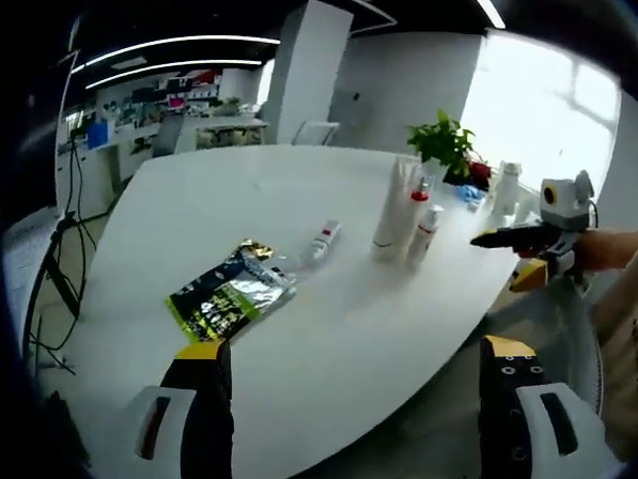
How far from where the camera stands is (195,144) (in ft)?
6.238

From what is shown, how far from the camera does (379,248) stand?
381 millimetres

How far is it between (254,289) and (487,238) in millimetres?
343

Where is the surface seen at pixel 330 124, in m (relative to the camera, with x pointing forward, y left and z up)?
(1.350, -0.059, 0.753)

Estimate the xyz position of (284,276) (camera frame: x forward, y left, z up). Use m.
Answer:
(0.330, 0.051, -0.054)

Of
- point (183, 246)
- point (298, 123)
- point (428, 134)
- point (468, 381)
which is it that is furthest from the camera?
point (298, 123)

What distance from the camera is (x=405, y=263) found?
395 millimetres

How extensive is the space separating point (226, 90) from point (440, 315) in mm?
6991

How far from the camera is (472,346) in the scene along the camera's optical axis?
0.245 meters

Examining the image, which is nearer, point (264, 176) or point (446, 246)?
point (446, 246)

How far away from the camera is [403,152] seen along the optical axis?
257.1 centimetres

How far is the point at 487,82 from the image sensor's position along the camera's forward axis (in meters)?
1.445

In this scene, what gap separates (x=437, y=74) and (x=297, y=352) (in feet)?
9.819

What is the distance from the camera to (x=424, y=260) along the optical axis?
416mm

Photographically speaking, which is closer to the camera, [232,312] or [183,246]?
[232,312]

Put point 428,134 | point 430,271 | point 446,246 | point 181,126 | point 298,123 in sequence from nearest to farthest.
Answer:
point 430,271, point 446,246, point 428,134, point 181,126, point 298,123

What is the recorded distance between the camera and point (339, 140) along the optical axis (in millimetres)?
3372

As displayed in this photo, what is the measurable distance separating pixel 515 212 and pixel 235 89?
22.507 feet

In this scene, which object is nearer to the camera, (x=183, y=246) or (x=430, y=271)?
(x=183, y=246)

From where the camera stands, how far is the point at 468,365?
219 millimetres

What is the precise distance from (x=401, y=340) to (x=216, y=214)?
16.84 inches

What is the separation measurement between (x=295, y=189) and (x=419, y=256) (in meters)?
0.390

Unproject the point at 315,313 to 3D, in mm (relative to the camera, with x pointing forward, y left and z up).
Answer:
(283, 5, -96)
